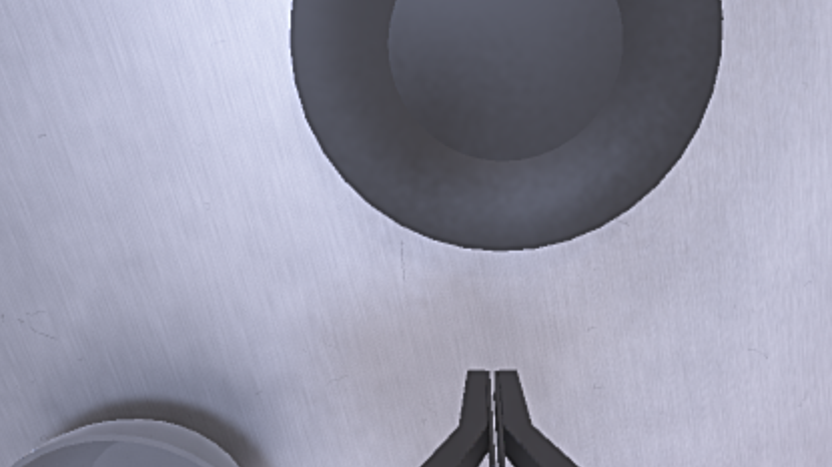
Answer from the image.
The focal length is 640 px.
the plate @ (506,31) L/R of the gripper: right
pixel (446,371) L/R of the gripper: left
forward gap from the jaw tips along the approach axis to the plate @ (506,31): 6 inches
